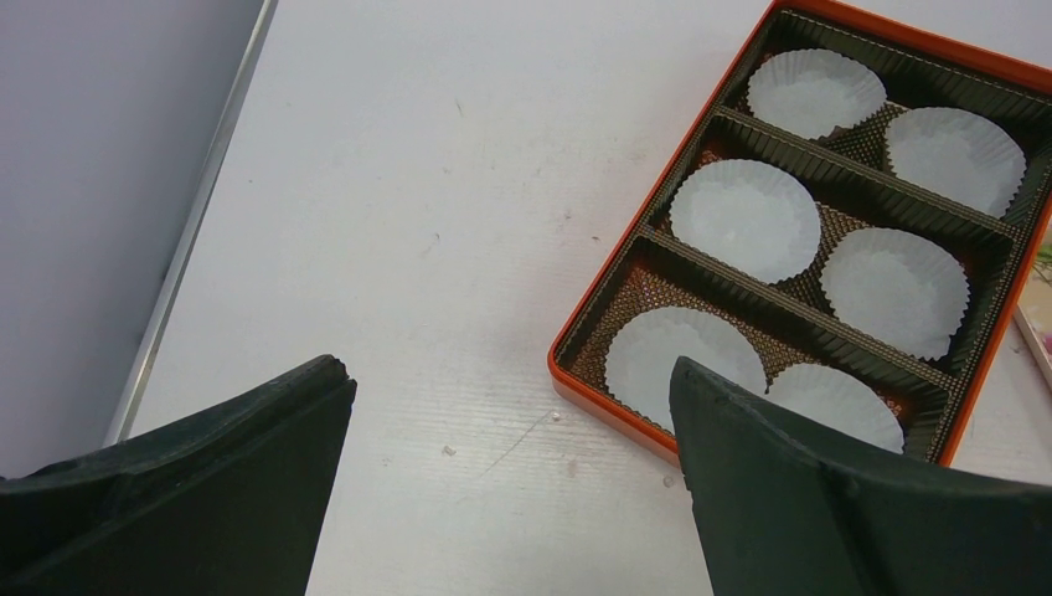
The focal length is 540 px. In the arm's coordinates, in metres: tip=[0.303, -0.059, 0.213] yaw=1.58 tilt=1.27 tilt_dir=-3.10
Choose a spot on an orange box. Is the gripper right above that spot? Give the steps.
Orange box: pixel (937, 71)
Spot straight below the gripper: (543, 453)
Error right in the image: about 0.265 m
Error up in the image: about 0.241 m
Image right, in the arm's axes = (cos(yaw), sin(yaw)) = (cos(1.58), sin(1.58)) = (-0.009, 1.000)
Image up, in the arm's axes = (-sin(yaw), cos(yaw)) = (-1.000, -0.009)
Move = error right * image right + error up * image up = 0.265 * (-0.009, 1.000) + 0.241 * (-1.000, -0.009) = (-0.243, 0.263) m
New position = tip + move = (0.303, -0.059) + (-0.243, 0.263) = (0.060, 0.204) m
Distance to move = sqrt((-0.243)^2 + 0.263^2) = 0.358 m
Lined up (within 0.02 m)? 0.358 >= 0.02, so no
